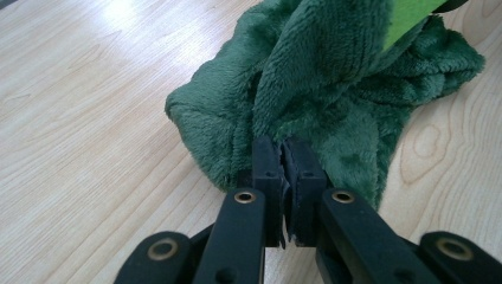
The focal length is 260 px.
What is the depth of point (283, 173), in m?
0.091
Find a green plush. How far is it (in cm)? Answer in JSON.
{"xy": [303, 79], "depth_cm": 10.4}
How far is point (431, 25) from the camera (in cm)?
14.2
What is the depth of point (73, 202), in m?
0.158
